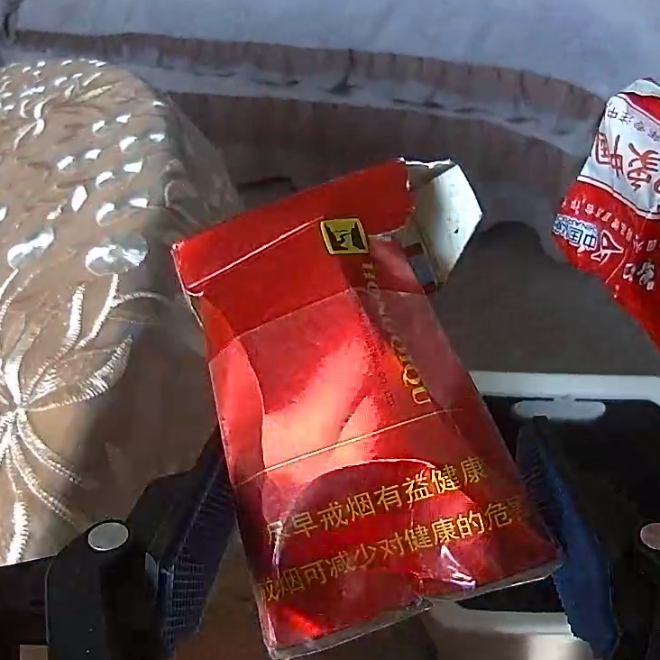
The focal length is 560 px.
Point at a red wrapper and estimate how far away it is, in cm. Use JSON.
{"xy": [374, 475], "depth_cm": 8.4}
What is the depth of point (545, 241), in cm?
88.0
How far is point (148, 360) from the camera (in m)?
0.16
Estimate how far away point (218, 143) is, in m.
1.09
